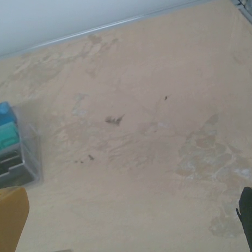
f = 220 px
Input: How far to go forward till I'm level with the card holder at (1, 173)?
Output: About 17.1 cm along the axis.
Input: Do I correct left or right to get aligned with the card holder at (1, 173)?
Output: I'd say left.
